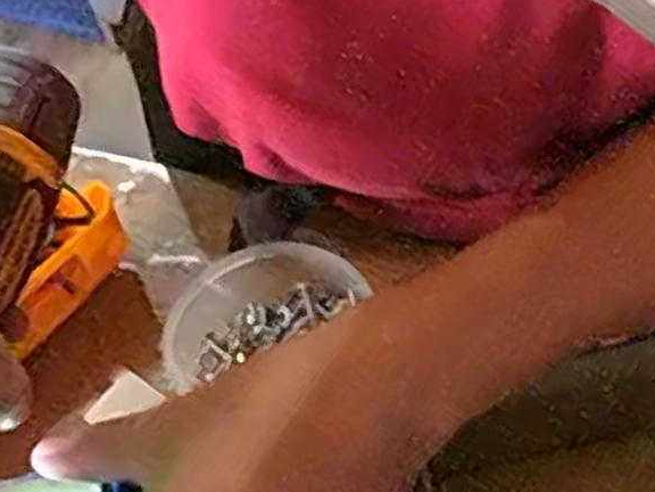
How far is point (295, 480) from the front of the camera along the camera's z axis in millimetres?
289

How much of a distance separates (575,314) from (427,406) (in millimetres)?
70

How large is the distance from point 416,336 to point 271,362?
0.051m

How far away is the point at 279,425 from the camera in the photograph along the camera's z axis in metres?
0.293

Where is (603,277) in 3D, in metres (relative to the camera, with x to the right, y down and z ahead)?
(0.106, 0.012, 0.331)

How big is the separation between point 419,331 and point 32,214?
0.465 feet

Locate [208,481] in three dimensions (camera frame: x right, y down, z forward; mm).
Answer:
(-36, 74, 286)

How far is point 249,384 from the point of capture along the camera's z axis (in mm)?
310

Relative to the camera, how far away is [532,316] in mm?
327

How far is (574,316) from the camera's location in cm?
33.1

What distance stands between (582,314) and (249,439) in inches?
5.24

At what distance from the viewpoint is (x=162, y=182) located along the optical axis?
719 millimetres

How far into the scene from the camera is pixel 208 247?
66.8 cm

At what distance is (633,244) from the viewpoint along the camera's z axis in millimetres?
329

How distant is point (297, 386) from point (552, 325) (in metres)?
0.101

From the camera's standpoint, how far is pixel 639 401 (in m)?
0.392

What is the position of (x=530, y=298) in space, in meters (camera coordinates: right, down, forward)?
(0.077, 0.020, 0.327)

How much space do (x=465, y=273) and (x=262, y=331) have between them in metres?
0.240
